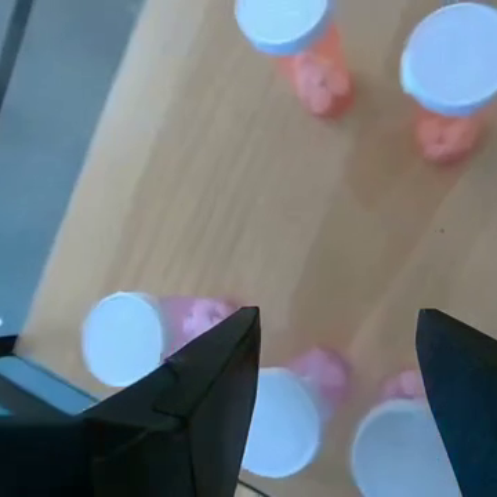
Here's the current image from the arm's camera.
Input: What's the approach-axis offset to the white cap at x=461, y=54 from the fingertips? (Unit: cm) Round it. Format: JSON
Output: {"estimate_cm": 2}
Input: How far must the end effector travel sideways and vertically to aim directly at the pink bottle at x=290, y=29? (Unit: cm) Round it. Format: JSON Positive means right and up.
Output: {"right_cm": -1, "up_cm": 7}
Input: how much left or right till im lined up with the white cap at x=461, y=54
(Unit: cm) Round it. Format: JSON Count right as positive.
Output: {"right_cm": 3}
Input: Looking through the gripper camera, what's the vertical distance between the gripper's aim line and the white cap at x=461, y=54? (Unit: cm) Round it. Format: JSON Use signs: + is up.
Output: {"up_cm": 6}
